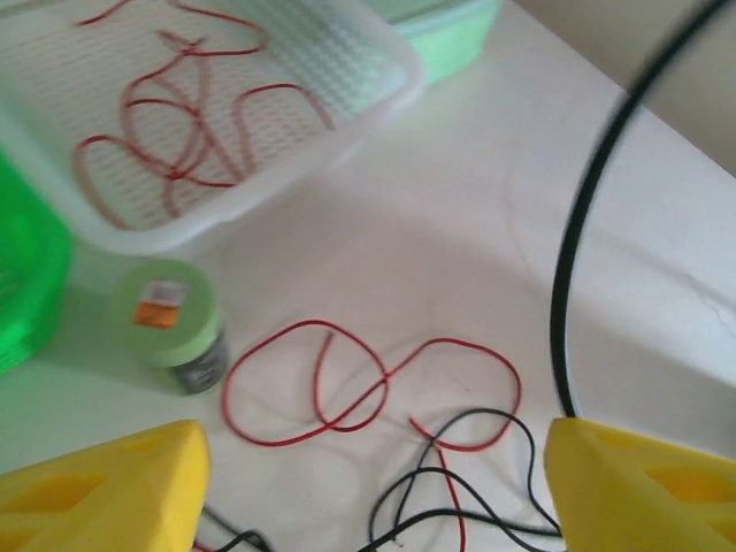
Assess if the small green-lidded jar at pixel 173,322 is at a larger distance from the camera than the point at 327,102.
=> No.
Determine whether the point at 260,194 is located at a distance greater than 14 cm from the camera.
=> Yes.
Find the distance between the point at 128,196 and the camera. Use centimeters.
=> Maybe 34.5 cm.
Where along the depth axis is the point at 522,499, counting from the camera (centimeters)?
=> It's 31.5 cm away.
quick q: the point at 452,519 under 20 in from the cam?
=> Yes.
